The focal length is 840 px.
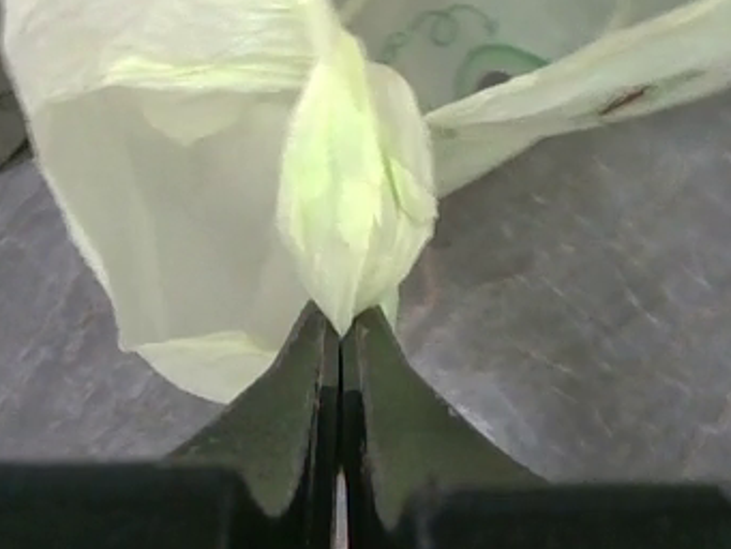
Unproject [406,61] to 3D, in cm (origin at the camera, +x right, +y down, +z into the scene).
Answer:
(2.0, -10.6, 41.2)

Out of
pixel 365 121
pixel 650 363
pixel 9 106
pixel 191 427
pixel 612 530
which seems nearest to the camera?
pixel 612 530

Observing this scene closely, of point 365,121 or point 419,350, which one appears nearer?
point 365,121

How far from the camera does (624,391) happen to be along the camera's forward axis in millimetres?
371

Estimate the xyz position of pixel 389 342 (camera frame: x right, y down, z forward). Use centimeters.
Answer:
(0.3, 1.0, 12.5)

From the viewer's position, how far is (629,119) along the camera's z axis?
387mm

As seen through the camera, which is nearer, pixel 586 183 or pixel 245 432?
pixel 245 432

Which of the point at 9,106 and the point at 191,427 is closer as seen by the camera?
the point at 191,427

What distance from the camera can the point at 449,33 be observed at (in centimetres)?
41.1

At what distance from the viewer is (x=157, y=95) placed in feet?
0.518

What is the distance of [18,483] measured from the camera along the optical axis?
3.4cm

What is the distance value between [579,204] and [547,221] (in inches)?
0.65

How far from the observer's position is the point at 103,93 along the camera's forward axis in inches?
6.25

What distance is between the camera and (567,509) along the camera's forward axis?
3.4 cm

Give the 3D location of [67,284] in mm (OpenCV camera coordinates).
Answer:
(-160, 5, 448)

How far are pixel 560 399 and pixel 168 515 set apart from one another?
0.359 m

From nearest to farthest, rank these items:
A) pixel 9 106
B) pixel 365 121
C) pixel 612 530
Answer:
1. pixel 612 530
2. pixel 365 121
3. pixel 9 106

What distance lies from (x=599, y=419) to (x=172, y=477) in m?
0.357

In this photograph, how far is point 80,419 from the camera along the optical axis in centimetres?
43.4

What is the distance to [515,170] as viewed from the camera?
397mm

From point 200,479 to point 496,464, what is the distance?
0.048 metres

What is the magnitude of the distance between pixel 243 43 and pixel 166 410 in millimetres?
305

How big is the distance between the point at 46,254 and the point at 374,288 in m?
0.364
